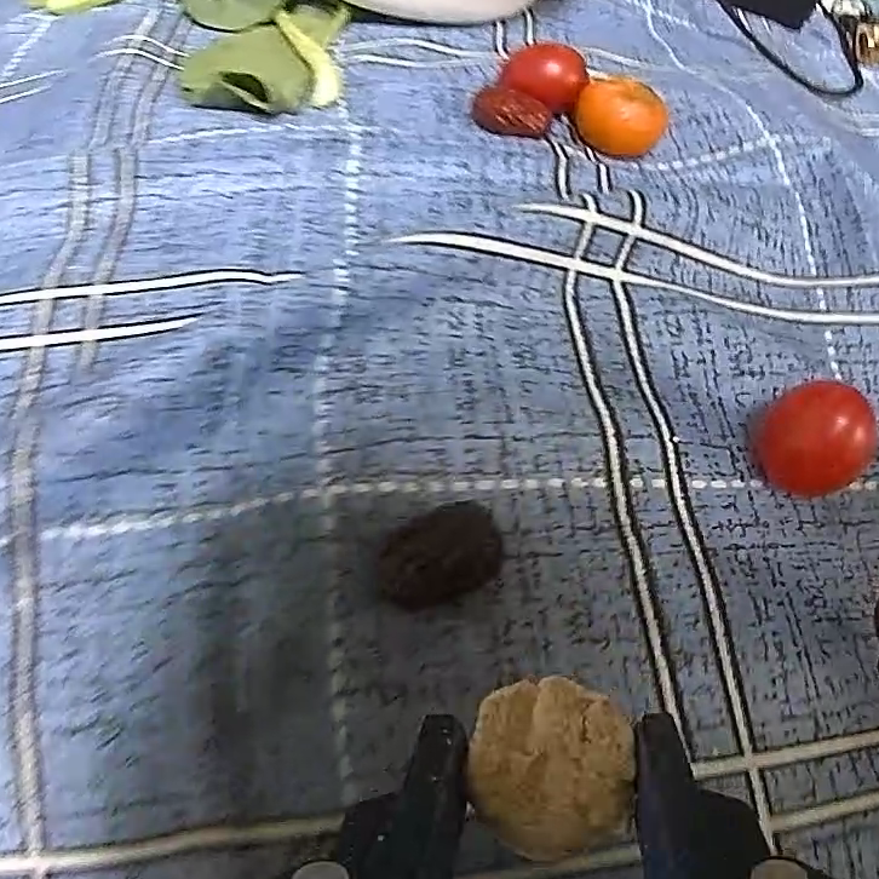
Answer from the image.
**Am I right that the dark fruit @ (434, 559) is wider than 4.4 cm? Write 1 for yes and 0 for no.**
0

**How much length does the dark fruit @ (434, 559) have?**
about 2.7 cm

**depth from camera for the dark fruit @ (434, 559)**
about 14.7 cm

